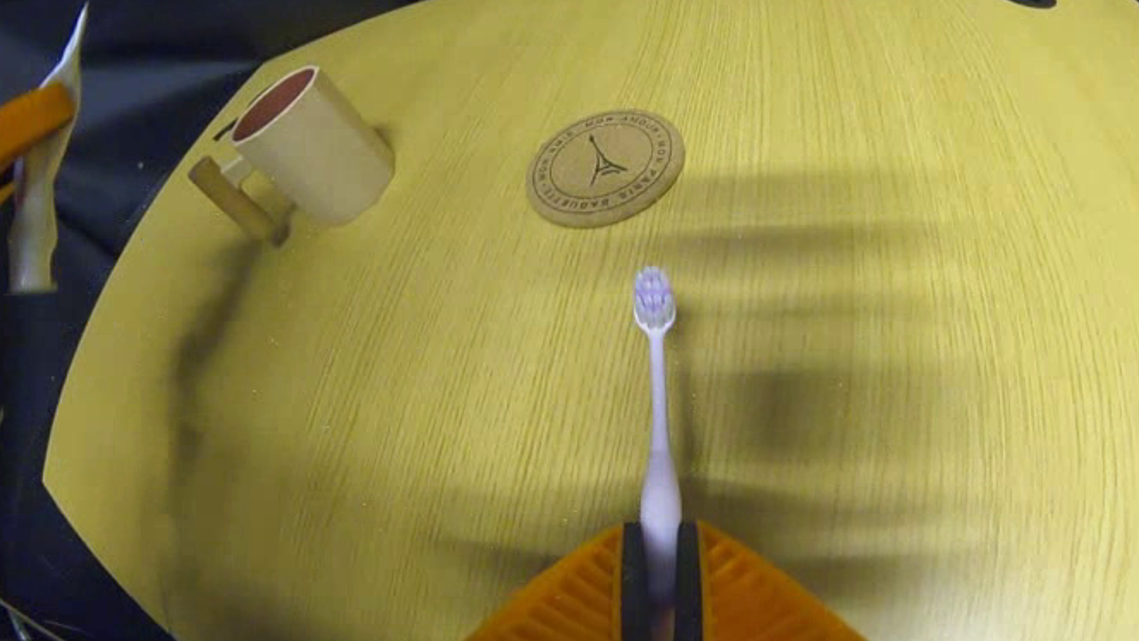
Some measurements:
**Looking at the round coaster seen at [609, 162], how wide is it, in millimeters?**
Roughly 91 millimeters.

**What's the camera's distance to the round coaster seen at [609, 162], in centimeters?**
Roughly 30.1 centimeters from the viewpoint.

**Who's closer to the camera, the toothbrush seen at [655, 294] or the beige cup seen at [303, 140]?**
The toothbrush.

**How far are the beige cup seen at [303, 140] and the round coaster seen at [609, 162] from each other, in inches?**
Around 7.7 inches.

